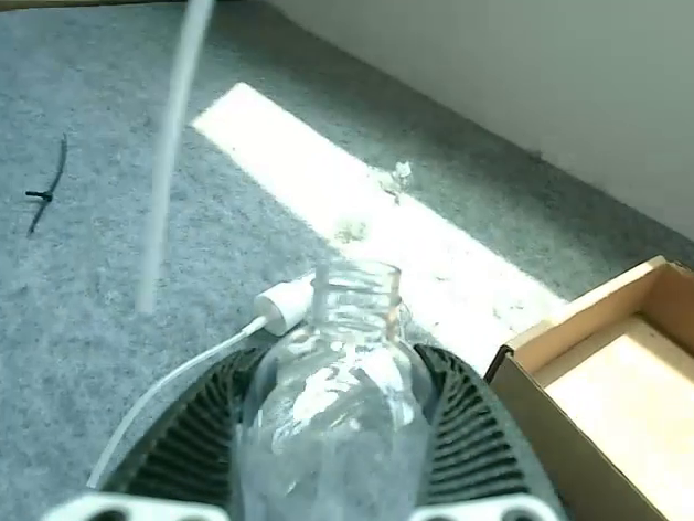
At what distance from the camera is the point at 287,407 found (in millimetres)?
100

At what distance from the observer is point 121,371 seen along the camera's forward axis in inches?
8.87

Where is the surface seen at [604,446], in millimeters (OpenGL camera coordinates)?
(122, -88, -234)

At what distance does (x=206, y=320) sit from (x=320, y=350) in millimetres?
163

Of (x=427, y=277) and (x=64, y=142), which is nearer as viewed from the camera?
(x=427, y=277)

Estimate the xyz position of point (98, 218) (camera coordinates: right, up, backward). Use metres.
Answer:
(-0.148, 0.025, -0.301)

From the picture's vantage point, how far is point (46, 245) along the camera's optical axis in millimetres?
276

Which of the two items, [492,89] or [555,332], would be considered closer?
[555,332]

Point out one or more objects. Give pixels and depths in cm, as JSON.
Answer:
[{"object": "open bottle", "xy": [330, 397], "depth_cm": 10.0}]

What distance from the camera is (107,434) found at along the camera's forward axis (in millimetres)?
203

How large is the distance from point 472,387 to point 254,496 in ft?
0.16

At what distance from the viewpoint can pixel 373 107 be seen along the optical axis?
1.603 ft

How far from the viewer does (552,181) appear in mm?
434

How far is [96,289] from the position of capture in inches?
10.18

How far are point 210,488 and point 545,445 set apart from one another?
170 mm

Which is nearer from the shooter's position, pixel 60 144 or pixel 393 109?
pixel 60 144

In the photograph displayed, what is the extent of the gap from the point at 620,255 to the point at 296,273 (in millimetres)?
242

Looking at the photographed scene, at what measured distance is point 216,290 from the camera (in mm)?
271
